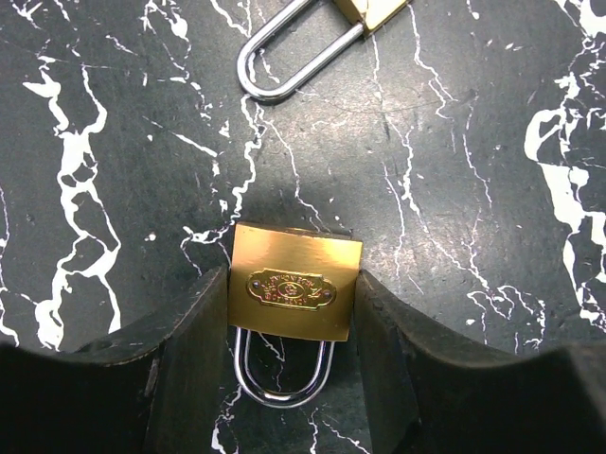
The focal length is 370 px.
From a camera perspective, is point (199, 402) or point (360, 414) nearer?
point (199, 402)

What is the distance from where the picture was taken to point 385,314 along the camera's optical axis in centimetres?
9.6

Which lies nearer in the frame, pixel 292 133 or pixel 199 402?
pixel 199 402

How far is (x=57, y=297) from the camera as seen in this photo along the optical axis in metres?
0.15

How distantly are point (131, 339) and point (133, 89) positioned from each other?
0.344 ft

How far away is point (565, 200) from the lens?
0.15 metres

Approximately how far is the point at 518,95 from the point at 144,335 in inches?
6.17

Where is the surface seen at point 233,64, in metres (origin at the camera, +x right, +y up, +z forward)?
(-0.024, 0.063, 0.142)

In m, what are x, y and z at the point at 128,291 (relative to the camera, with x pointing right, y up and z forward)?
(-0.069, -0.026, 0.152)

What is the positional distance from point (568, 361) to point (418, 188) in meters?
0.12

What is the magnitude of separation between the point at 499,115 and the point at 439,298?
0.08 m

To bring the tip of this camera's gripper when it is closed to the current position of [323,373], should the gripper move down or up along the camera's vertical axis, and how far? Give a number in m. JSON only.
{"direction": "down", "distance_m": 0.042}

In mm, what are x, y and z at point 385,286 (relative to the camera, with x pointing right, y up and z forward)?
(37, -23, 153)

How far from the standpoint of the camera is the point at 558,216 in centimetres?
15.1

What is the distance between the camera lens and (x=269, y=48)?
5.56 inches

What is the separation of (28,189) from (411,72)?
15.8 centimetres

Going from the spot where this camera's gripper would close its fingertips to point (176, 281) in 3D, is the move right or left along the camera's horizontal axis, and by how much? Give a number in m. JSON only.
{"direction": "left", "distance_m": 0.047}

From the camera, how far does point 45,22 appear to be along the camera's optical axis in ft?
0.46

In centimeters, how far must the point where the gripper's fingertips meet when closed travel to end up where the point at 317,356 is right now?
3.7

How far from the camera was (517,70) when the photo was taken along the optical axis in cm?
14.4

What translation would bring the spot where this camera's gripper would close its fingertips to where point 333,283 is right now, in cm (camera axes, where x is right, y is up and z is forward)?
(1.6, -0.1, -1.3)

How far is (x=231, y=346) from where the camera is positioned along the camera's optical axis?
15.4cm

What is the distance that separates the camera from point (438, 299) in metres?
0.15

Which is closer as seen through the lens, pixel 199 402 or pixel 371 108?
pixel 199 402

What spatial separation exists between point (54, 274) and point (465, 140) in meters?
0.17
